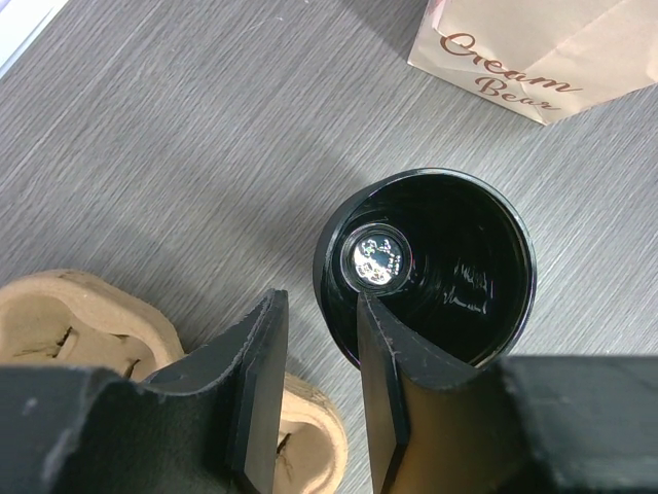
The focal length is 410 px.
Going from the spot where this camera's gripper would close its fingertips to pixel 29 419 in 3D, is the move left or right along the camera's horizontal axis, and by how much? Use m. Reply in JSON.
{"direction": "left", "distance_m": 0.020}

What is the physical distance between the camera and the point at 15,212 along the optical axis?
261 mm

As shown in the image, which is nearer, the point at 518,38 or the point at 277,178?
the point at 518,38

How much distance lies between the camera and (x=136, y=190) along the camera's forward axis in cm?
26.7

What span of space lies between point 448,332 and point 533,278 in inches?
1.82

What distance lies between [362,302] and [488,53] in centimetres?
17.7

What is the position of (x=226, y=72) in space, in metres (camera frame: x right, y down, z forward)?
(-0.069, -0.118, 0.268)

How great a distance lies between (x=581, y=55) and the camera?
0.20m

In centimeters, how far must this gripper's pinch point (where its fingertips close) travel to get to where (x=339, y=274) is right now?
9.2

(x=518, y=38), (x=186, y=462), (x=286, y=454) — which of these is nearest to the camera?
(x=186, y=462)

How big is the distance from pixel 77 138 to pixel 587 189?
361mm

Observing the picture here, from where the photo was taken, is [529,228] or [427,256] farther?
[529,228]

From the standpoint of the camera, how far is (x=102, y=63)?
26.0 centimetres

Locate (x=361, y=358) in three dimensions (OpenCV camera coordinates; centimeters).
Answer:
(1.0, 3.4, 12.5)

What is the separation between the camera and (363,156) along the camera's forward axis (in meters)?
0.28

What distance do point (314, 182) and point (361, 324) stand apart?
17.1 cm

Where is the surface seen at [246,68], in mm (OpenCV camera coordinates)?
(-56, -121, 269)

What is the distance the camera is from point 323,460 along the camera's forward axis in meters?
0.23

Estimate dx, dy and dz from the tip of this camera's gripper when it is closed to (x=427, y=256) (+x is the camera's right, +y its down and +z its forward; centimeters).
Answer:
(5.9, -1.4, 8.4)

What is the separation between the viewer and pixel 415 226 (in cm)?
22.7

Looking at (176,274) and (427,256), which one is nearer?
(427,256)

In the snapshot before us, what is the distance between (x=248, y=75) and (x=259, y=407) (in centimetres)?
24.1

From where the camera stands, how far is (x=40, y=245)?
0.26 meters

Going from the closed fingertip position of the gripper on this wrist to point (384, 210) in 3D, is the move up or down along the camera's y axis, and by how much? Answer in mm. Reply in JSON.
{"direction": "up", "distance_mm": 40}

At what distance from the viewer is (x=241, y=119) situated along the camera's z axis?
0.27 meters

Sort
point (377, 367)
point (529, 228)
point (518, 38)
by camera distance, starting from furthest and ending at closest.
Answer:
point (529, 228), point (518, 38), point (377, 367)

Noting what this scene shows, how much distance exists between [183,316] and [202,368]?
21.5 centimetres
